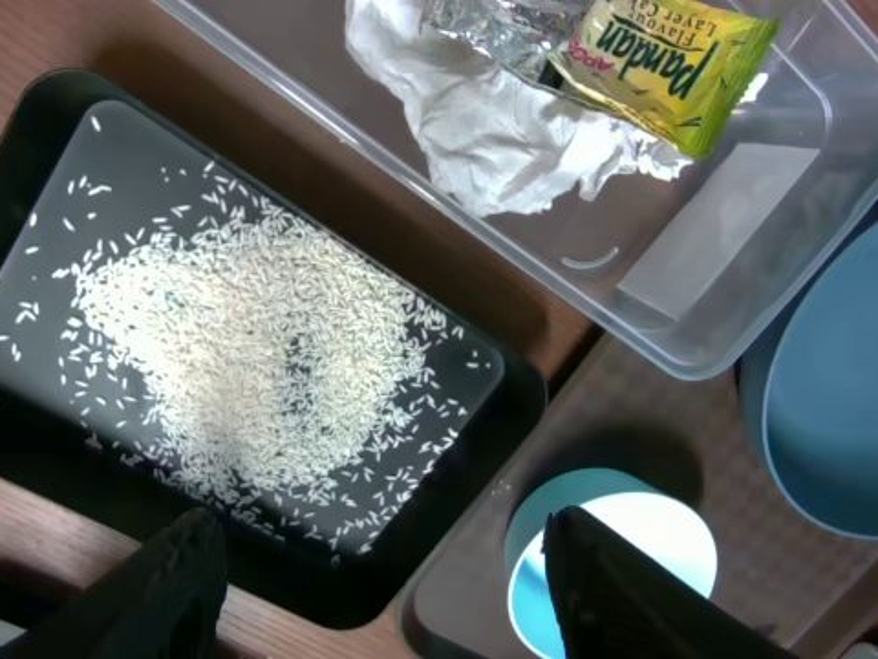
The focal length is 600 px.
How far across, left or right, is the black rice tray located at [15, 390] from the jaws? 7.4in left.
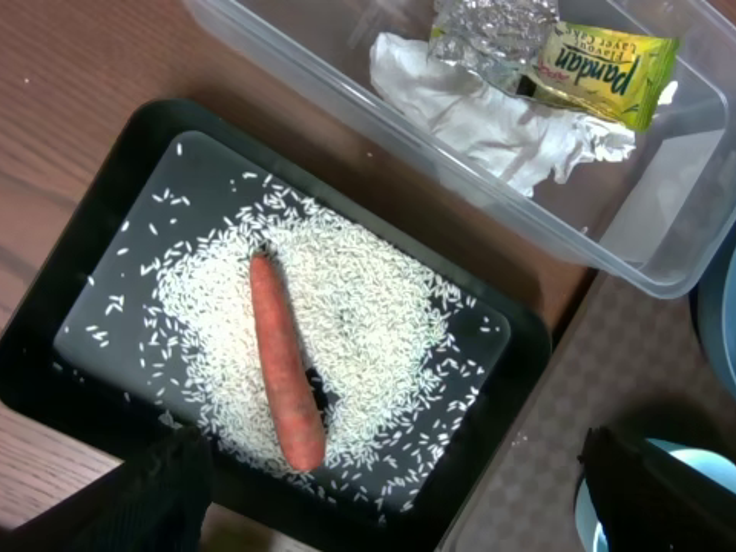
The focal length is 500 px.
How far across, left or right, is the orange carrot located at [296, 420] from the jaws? 2.2in left.
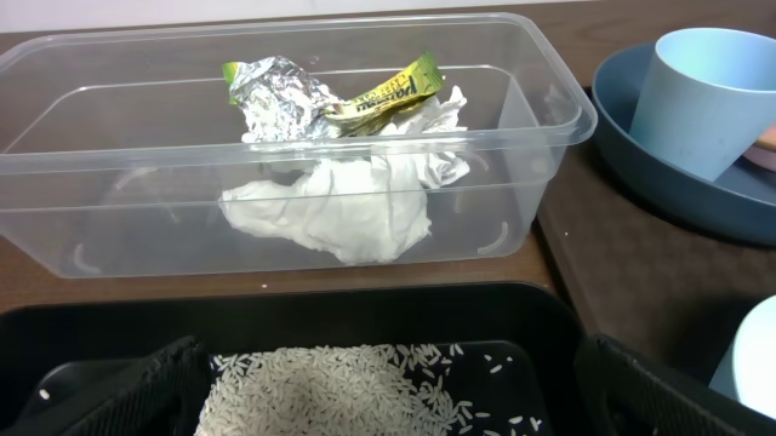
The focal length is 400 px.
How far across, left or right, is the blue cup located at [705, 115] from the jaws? 6.8in right.
